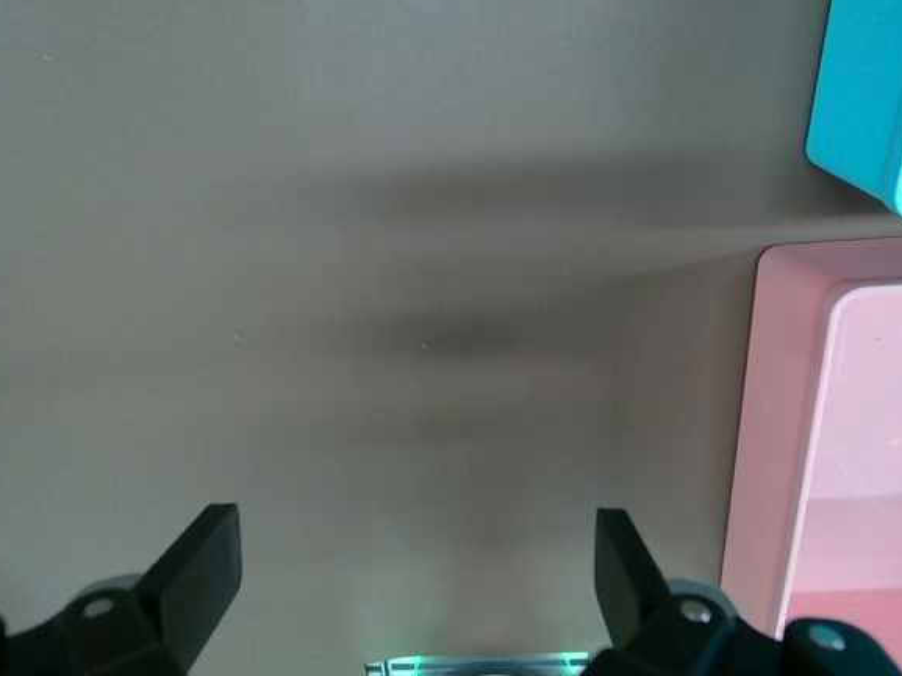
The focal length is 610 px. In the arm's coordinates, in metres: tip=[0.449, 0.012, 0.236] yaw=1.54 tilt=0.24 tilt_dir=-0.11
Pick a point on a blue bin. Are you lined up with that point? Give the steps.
Blue bin: at (885, 119)
Going straight down, the gripper lands at: (449, 267)
Error right in the picture ≈ 0.206 m
Error up in the picture ≈ 0.095 m
Picture right, in the arm's axes = (cos(yaw), sin(yaw)) = (cos(1.54), sin(1.54)) = (0.031, 1.000)
Picture up, in the arm's axes = (-sin(yaw), cos(yaw)) = (-1.000, 0.031)
Move = error right × picture right + error up × picture up = 0.206 × (0.031, 1.000) + 0.095 × (-1.000, 0.031) = (-0.089, 0.209) m
Target = tip + move = (0.449, 0.012) + (-0.089, 0.209) = (0.360, 0.221) m
Length of the move = √((-0.089)² + 0.209²) = 0.227 m
Lined up (within 0.02 m)? 0.227 ≥ 0.02, so no
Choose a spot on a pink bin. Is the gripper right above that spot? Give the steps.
Pink bin: at (843, 528)
Going straight down, the gripper lands at: (449, 267)
Error right in the picture ≈ 0.301 m
Error up in the picture ≈ -0.212 m
Picture right, in the arm's axes = (cos(yaw), sin(yaw)) = (cos(1.54), sin(1.54)) = (0.031, 1.000)
Picture up, in the arm's axes = (-sin(yaw), cos(yaw)) = (-1.000, 0.031)
Move = error right × picture right + error up × picture up = 0.301 × (0.031, 1.000) + (-0.212) × (-1.000, 0.031) = (0.221, 0.294) m
Target = tip + move = (0.449, 0.012) + (0.221, 0.294) = (0.670, 0.306) m
Length of the move = √(0.221² + 0.294²) = 0.368 m
Lined up (within 0.02 m)? 0.368 ≥ 0.02, so no
